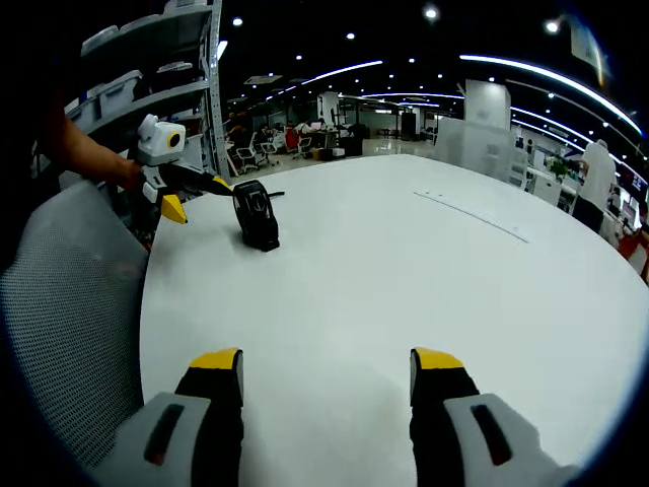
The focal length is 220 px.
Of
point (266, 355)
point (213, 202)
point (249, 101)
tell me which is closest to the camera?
point (266, 355)

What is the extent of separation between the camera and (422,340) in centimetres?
16.3

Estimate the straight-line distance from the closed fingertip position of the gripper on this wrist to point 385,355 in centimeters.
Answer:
5.7

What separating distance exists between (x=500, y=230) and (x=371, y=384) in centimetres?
38.1

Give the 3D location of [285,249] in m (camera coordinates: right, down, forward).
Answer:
(-0.061, -0.002, 0.292)

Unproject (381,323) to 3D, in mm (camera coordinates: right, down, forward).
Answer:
(48, 66, 184)

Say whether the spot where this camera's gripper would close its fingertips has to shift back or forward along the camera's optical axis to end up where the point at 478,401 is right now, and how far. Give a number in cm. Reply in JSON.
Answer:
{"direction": "back", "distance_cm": 8.0}

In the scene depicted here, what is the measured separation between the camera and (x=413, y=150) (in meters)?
4.538

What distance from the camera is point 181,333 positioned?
6.70 inches

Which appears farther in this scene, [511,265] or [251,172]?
[251,172]

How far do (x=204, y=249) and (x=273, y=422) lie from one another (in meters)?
0.283

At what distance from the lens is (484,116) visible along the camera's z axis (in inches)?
134.31

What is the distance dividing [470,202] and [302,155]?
5076mm

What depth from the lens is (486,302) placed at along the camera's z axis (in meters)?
0.187

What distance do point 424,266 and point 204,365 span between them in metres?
0.248

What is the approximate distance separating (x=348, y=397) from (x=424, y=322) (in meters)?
0.099

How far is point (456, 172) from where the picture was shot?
71.6 cm

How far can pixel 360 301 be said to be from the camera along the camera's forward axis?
207 mm

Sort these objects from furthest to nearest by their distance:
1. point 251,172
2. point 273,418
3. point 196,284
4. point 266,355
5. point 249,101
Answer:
1. point 249,101
2. point 251,172
3. point 196,284
4. point 266,355
5. point 273,418

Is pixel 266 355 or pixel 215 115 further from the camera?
pixel 215 115

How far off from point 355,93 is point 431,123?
242.0cm

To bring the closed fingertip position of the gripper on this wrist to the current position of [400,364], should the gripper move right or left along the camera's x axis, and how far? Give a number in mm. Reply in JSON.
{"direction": "right", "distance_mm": 52}

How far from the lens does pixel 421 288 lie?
217mm

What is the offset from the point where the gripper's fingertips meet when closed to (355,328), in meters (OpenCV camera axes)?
(0.019, 0.007, 0.056)

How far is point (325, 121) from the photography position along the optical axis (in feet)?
17.061

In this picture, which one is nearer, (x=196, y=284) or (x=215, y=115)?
(x=196, y=284)

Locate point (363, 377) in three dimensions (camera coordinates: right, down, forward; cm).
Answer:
(2.6, 9.6, 14.0)
